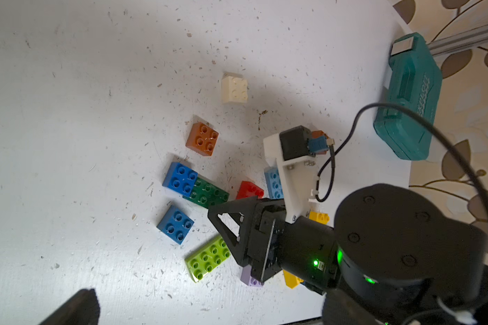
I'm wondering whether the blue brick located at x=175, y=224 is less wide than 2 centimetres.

nope

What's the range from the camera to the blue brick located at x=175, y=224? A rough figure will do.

approx. 29 centimetres

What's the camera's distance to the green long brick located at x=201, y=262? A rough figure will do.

approx. 31 centimetres

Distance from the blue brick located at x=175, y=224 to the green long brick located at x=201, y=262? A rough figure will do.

approx. 7 centimetres

